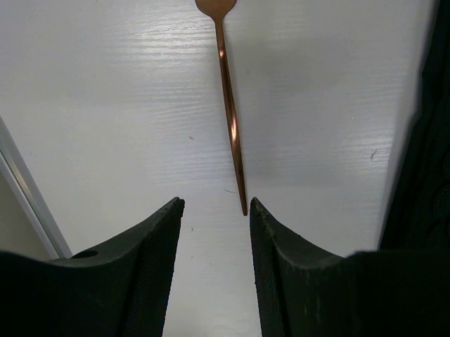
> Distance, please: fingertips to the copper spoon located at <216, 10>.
The gap is 117 millimetres.
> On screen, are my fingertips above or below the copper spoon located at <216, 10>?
The fingertips appear below the copper spoon located at <216, 10> in the camera image.
